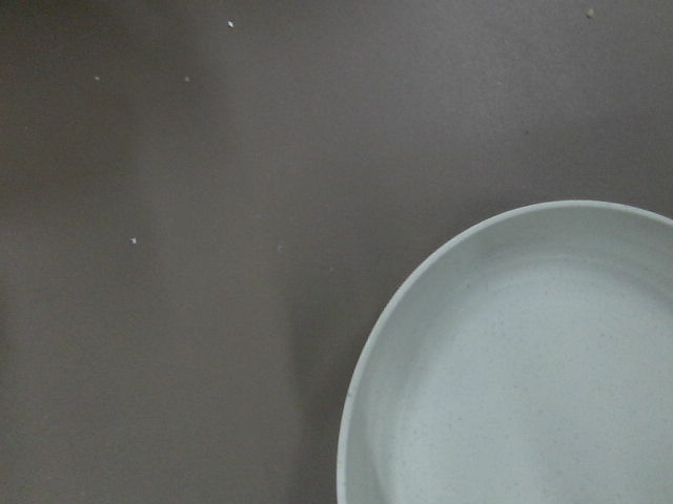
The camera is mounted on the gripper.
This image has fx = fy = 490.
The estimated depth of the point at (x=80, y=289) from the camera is 198 millimetres.
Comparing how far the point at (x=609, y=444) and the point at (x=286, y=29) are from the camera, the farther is the point at (x=286, y=29).
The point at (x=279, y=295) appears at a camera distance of 205 millimetres.
